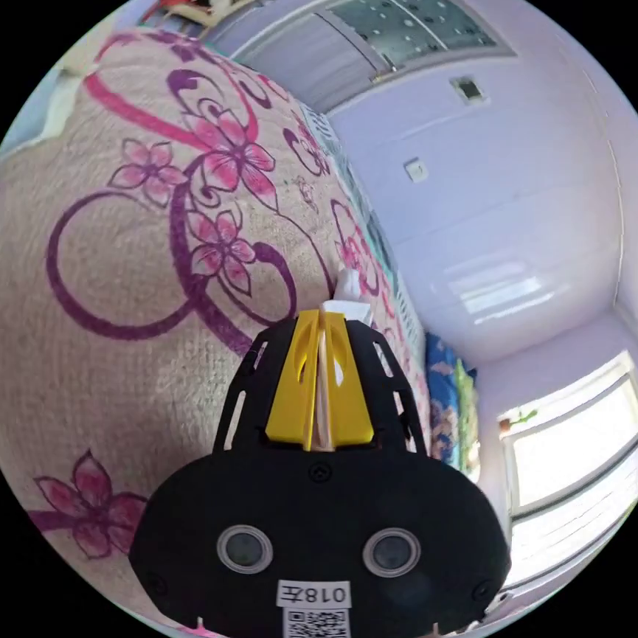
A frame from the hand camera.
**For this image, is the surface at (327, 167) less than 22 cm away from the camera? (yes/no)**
no

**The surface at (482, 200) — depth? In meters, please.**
I'd estimate 0.800 m.

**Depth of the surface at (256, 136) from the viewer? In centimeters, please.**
The depth is 21.1 cm.

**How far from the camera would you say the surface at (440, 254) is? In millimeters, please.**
Somewhere near 1059 mm.

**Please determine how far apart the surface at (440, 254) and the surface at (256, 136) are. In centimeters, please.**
Just about 117.7 cm.

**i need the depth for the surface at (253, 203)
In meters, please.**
Its depth is about 0.183 m.

